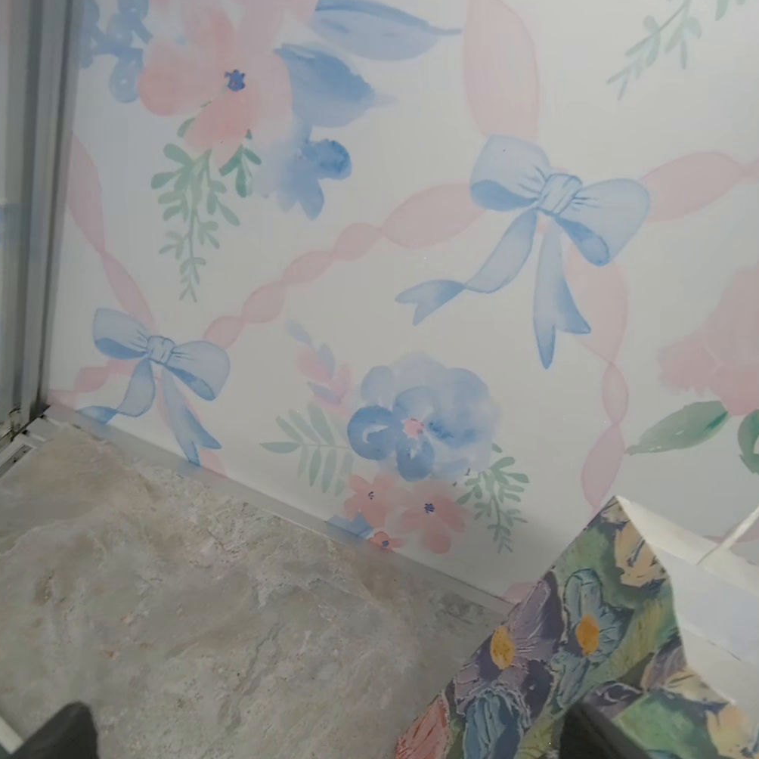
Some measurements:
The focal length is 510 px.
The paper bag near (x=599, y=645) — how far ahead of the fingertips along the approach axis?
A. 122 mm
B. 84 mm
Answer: A.
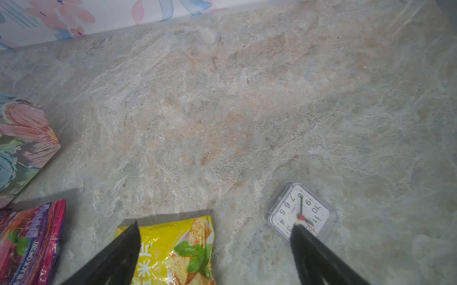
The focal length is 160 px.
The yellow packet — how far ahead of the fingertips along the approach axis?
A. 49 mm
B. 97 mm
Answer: A.
